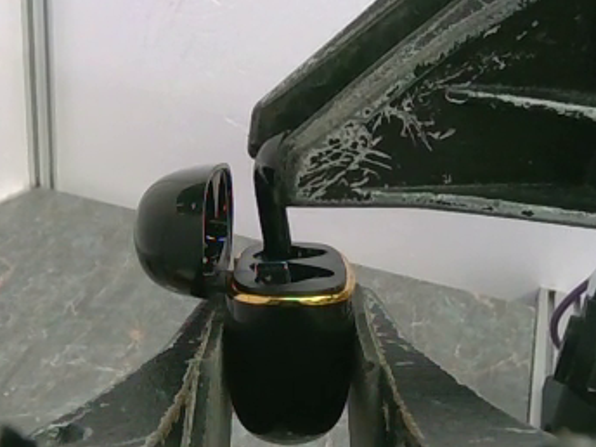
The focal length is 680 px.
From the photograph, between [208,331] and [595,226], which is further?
[595,226]

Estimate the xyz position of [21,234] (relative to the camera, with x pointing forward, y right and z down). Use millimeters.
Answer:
(836, -341, 14)

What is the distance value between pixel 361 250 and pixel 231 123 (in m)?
0.24

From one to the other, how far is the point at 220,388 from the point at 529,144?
84 millimetres

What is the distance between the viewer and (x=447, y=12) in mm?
129

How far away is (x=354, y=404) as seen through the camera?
12.2 centimetres

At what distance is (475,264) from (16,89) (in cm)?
67.0

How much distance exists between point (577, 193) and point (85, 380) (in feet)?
1.70

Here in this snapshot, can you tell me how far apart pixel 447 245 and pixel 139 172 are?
443 millimetres

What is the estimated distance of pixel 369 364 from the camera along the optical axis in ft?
0.34

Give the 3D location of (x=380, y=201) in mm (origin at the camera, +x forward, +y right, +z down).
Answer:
(137, 17, -4)

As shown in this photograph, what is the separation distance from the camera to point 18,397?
1.817 ft

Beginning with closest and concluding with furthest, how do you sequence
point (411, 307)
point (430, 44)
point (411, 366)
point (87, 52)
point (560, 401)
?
point (411, 366), point (430, 44), point (560, 401), point (411, 307), point (87, 52)

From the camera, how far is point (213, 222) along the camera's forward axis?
137mm

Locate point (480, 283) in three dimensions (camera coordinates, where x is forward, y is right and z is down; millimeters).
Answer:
(857, 231, 76)

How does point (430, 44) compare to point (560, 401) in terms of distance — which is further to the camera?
point (560, 401)

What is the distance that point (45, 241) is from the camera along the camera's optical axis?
82.2 cm

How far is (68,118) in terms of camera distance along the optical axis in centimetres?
98.5

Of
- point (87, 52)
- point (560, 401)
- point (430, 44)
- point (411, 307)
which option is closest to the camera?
point (430, 44)

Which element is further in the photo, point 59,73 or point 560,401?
point 59,73

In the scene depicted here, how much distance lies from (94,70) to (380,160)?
2.911ft

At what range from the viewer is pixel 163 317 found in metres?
0.69

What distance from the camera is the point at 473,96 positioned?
0.13m
